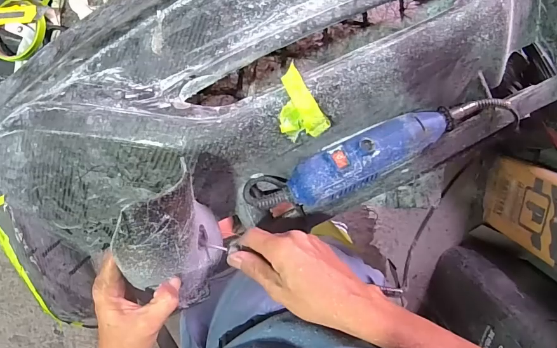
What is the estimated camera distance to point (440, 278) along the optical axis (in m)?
1.590

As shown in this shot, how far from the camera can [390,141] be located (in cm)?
38.6

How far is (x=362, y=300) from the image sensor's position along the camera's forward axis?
1.069ft

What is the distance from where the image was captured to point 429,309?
1.685 m

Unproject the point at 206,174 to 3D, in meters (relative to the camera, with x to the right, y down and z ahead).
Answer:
(-0.066, 0.001, 0.354)

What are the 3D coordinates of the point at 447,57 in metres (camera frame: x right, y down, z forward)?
(0.188, -0.127, 0.382)

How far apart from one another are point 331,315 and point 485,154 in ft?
5.105

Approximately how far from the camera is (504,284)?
49.68 inches

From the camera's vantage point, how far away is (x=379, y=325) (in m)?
0.318

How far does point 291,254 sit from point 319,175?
3.33 inches

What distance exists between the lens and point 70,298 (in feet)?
1.300

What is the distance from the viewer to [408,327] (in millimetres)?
321

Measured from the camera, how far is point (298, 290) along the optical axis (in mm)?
326

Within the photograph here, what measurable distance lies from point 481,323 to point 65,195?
1.459 meters

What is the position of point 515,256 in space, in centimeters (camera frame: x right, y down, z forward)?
(104.0, 29.9, 142.1)

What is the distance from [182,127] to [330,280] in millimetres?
184
